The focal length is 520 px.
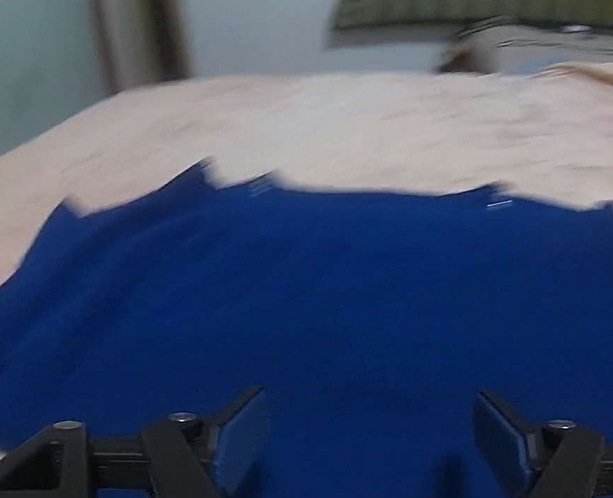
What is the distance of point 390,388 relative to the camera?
0.683 feet

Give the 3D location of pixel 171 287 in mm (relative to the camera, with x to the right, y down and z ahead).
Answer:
(-78, 22, 298)

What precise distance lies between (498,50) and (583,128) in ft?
2.048

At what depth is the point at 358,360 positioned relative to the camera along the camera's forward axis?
22.2 cm

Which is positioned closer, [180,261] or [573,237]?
[573,237]

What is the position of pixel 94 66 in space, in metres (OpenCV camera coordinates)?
(-0.681, -0.574, 1.497)

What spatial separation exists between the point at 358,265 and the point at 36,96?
4.231ft

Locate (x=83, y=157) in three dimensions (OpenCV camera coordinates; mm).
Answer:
(-268, -110, 582)

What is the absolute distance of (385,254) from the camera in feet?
0.993

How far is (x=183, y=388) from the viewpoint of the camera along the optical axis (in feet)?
0.754

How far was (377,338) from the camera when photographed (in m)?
0.234

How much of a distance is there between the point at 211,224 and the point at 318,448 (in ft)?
0.678

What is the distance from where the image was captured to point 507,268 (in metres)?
0.270

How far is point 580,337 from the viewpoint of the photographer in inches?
8.21

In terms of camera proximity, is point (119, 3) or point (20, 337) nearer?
point (20, 337)

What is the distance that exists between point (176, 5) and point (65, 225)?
1078 mm

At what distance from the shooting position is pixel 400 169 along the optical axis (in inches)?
16.42

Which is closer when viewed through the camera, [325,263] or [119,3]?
[325,263]

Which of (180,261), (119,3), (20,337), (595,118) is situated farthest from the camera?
(119,3)

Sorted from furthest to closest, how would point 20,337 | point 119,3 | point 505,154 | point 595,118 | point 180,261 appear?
point 119,3
point 595,118
point 505,154
point 180,261
point 20,337

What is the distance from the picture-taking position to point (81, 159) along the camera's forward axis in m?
0.577

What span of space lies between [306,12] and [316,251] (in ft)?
4.234

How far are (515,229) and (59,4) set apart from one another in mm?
1483
